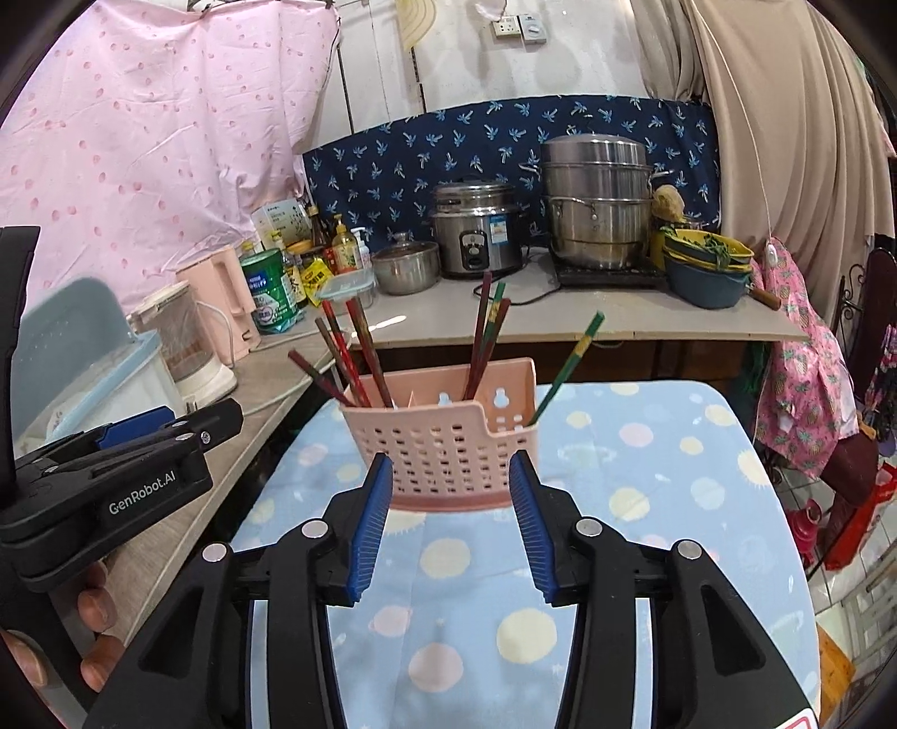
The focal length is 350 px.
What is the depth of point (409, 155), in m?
0.968
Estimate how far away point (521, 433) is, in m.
0.308
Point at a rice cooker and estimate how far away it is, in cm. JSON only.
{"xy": [477, 231], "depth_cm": 81.8}
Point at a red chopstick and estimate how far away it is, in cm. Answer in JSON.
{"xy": [309, 370], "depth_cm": 27.5}
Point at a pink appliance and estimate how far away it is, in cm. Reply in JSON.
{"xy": [213, 274], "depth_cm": 56.7}
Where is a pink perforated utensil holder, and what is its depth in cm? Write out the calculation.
Location: (449, 446)
Edges: (358, 449), (536, 430)
Span in the image = √((536 − 358)² + (449 − 430)²) = 179 px
Actual span ≈ 17.4 cm
Distance = focal length × actual span / span in the image = 350 × 17.4 / 179 = 34.0 cm
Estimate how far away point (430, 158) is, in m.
0.967
